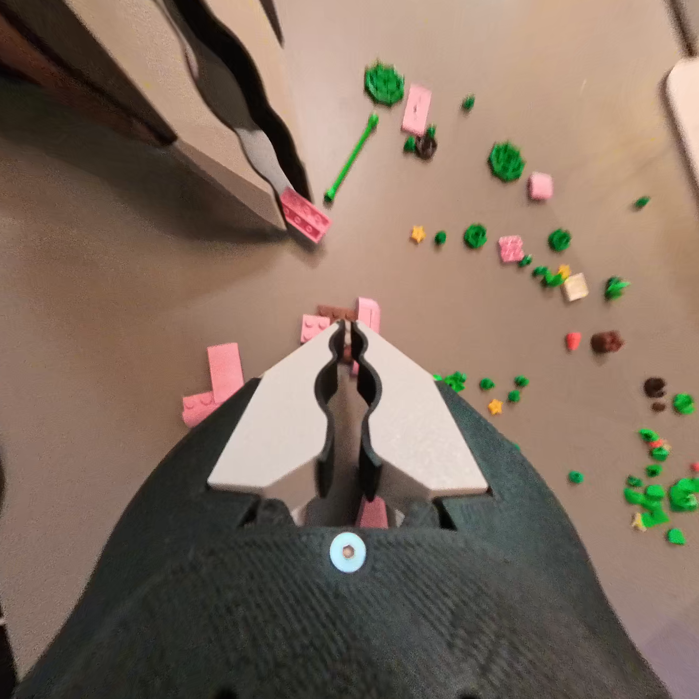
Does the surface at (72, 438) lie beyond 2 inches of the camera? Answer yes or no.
Yes

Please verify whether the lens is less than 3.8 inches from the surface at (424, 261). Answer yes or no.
No

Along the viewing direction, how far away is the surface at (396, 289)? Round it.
Around 8 inches

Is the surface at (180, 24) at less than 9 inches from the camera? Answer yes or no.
Yes

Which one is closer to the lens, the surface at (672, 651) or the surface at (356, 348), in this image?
The surface at (356, 348)

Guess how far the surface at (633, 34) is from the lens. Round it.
Around 10 inches

